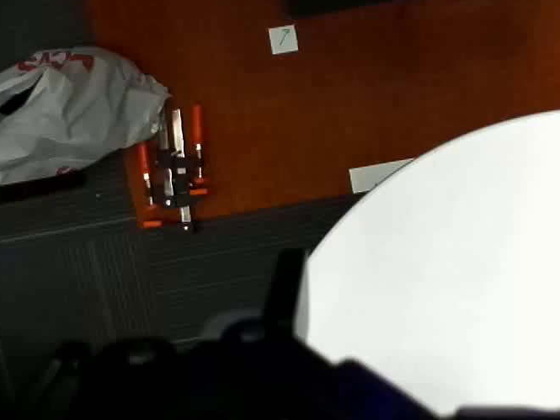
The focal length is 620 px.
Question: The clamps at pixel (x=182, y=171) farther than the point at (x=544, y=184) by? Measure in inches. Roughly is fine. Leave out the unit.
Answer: 30

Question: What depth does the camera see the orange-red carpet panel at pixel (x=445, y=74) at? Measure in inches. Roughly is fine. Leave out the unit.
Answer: 46

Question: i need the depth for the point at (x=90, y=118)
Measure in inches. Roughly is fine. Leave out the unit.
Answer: 42

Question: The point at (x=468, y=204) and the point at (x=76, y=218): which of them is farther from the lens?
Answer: point at (x=76, y=218)

